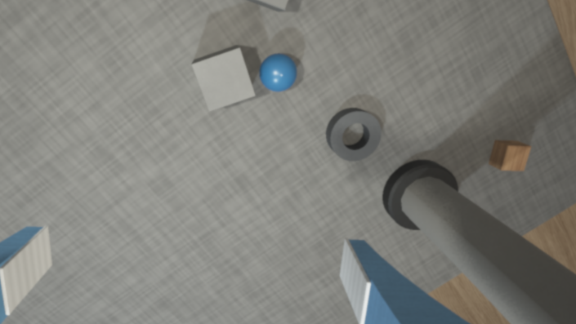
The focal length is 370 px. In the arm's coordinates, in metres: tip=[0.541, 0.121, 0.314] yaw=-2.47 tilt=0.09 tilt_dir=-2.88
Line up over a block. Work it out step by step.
Block: pixel (223, 77)
Going straight down, the gripper lands at: (208, 85)
Gap right in the picture ≈ 0.014 m
Gap up in the picture ≈ 0.008 m
Picture right, in the arm's axes = (cos(yaw), sin(yaw)) = (cos(-2.47), sin(-2.47)) = (-0.783, -0.622)
Picture up, in the arm's axes = (-sin(yaw), cos(yaw)) = (0.622, -0.783)
Move = gap right × picture right + gap up × picture up = 0.014 × (-0.783, -0.622) + 0.008 × (0.622, -0.783) = (-0.006, -0.015) m
New position = tip + move = (0.541, 0.121) + (-0.006, -0.015) = (0.535, 0.106) m
Distance to move = √((-0.006)² + (-0.015)²) = 0.016 m
Lined up before moving (within 0.02 m)? 0.016 < 0.02, so yes
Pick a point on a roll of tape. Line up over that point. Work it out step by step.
Roll of tape: pixel (363, 144)
Going straight down, the gripper lands at: (208, 85)
Gap right in the picture ≈ 0.180 m
Gap up in the picture ≈ -0.068 m
Picture right, in the arm's axes = (cos(yaw), sin(yaw)) = (cos(-2.47), sin(-2.47)) = (-0.783, -0.622)
Picture up, in the arm's axes = (-sin(yaw), cos(yaw)) = (0.622, -0.783)
Move = gap right × picture right + gap up × picture up = 0.180 × (-0.783, -0.622) + (-0.068) × (0.622, -0.783) = (-0.183, -0.059) m
New position = tip + move = (0.541, 0.121) + (-0.183, -0.059) = (0.358, 0.062) m
Distance to move = √((-0.183)² + (-0.059)²) = 0.192 m
Lined up before moving (within 0.02 m)? 0.192 ≥ 0.02, so no
